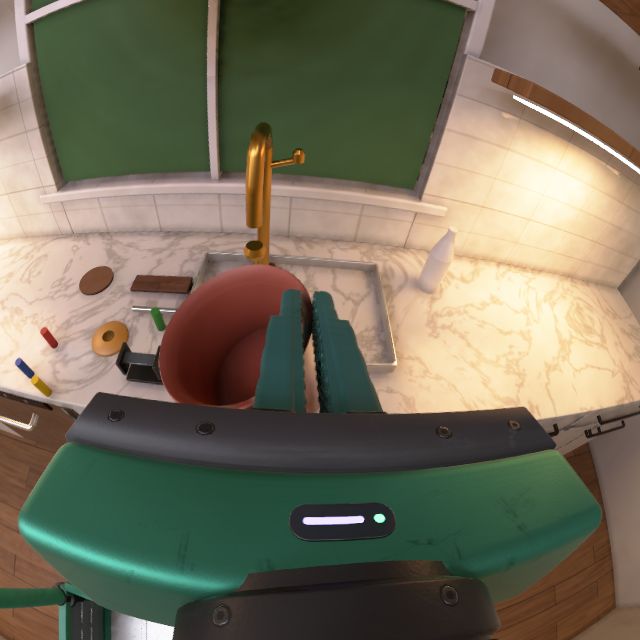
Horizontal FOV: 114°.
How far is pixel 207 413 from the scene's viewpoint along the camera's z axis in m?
0.073

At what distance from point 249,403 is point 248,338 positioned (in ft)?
0.414

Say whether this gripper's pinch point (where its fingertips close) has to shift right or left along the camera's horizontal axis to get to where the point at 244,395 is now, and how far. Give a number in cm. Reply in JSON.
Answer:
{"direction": "left", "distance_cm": 5.4}

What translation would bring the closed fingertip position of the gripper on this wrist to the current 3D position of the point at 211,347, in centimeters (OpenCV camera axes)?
(-8.4, 3.2, 5.6)

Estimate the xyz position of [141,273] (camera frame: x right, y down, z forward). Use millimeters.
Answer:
(-531, -138, 849)

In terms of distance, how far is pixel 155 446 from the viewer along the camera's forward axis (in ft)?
0.198

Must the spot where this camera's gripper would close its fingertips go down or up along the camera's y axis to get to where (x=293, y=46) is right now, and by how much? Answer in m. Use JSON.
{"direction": "up", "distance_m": 0.663}

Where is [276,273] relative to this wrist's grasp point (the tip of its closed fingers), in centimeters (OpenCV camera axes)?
(-2.2, -2.5, 1.8)

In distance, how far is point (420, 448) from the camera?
69 millimetres

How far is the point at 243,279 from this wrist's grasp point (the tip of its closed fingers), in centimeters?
6.2

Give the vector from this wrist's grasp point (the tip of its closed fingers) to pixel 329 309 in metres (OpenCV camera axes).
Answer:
(0.014, 0.002, -0.034)

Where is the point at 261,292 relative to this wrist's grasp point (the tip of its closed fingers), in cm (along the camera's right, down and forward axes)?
(-3.7, -1.4, 4.2)

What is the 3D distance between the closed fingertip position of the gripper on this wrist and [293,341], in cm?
7.4

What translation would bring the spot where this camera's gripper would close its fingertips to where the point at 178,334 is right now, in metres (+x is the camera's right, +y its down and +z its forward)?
(-0.097, 0.019, 0.017)

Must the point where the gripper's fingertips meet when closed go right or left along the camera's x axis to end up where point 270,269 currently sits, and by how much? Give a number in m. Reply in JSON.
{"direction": "left", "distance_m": 0.027}

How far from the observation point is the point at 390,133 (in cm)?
78.0

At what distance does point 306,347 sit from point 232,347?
0.419 ft

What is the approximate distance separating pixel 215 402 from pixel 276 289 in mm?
107

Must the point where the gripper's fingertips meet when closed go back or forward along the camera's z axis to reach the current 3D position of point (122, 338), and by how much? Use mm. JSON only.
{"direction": "forward", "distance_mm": 487}

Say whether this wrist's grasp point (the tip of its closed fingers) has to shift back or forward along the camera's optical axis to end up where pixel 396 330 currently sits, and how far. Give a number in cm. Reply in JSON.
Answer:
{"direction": "forward", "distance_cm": 62.2}
